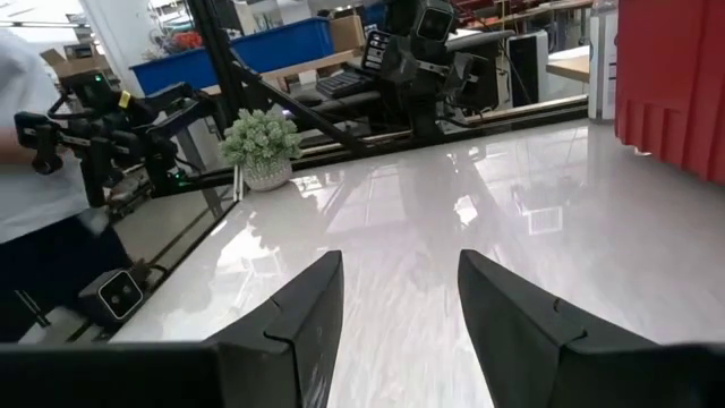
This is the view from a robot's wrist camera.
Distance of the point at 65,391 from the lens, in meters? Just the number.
0.035
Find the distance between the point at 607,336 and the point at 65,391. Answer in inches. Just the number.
2.9
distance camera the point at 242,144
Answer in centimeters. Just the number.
69.3
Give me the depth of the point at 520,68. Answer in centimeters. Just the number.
170.7
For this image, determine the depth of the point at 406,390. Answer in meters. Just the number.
0.248
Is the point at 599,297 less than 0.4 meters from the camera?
yes
